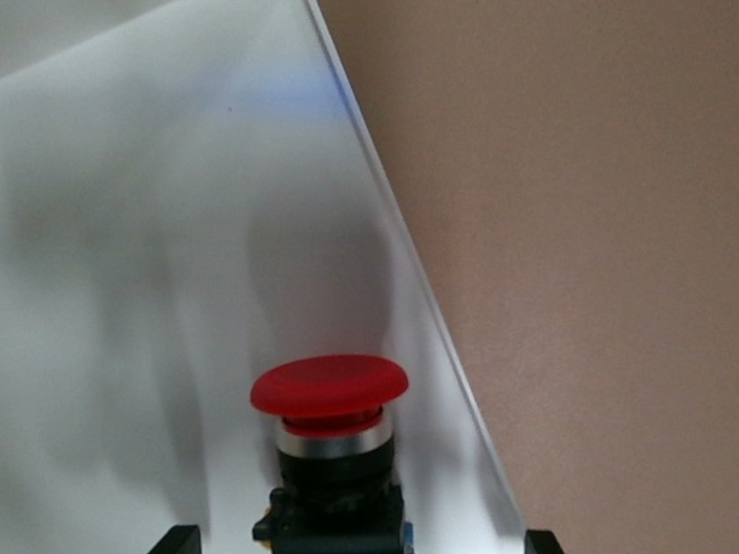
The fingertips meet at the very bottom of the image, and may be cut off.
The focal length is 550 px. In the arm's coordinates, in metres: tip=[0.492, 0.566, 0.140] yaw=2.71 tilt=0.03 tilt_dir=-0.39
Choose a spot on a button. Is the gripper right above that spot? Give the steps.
Button: at (331, 497)
Where the gripper would land: (368, 543)
Gap right in the picture ≈ -0.006 m
Gap up in the picture ≈ 0.026 m
Picture right, in the arm's axes = (cos(yaw), sin(yaw)) = (cos(2.71), sin(2.71)) = (-0.908, 0.418)
Picture up, in the arm's axes = (-sin(yaw), cos(yaw)) = (-0.418, -0.908)
Move = gap right × picture right + gap up × picture up = -0.006 × (-0.908, 0.418) + 0.026 × (-0.418, -0.908) = (-0.005, -0.026) m
Goal = tip + move = (0.492, 0.566) + (-0.005, -0.026) = (0.487, 0.540) m
Distance to move = √((-0.005)² + (-0.026)²) = 0.026 m
Lined up (within 0.02 m)? 0.026 ≥ 0.02, so no
